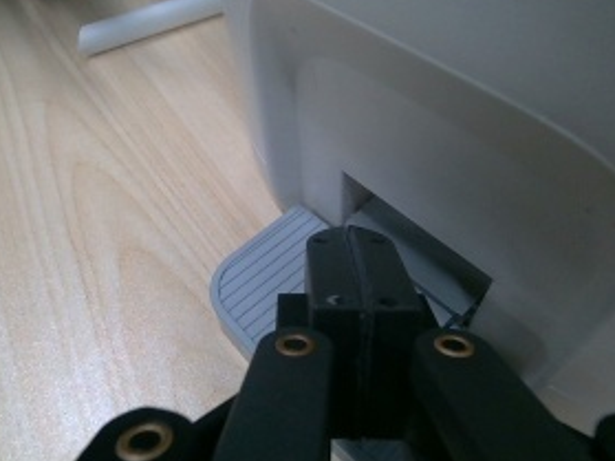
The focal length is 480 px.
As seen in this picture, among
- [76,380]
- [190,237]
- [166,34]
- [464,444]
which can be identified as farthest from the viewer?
[166,34]

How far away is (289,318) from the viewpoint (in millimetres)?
83

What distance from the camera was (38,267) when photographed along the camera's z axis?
0.13 metres

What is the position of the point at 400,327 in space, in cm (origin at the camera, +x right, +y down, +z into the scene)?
(1.4, 1.5, 7.2)

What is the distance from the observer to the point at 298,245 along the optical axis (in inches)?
4.78

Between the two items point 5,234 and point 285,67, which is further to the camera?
point 5,234

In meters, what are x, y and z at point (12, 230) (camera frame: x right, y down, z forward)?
(-0.089, 0.000, 0.141)

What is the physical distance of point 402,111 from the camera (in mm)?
75

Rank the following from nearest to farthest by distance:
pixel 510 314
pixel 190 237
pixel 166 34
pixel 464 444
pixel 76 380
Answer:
pixel 464 444 < pixel 510 314 < pixel 76 380 < pixel 190 237 < pixel 166 34

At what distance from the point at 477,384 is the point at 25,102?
0.19 metres

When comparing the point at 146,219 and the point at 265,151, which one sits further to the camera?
the point at 146,219

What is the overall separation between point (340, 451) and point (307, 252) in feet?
0.12

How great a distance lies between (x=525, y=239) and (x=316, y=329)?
0.112 feet

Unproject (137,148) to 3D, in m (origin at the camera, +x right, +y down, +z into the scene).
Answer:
(-0.058, -0.028, 0.161)

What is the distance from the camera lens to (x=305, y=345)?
6.7cm

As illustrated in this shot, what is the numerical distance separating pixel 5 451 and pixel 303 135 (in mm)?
98

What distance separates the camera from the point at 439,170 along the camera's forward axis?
7.8 cm

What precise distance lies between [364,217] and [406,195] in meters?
0.03

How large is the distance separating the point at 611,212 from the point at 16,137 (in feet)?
0.59

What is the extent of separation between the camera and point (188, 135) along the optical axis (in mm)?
164

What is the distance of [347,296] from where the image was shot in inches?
3.00

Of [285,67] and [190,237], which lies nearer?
[285,67]

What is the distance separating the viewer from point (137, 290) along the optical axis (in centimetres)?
12.8
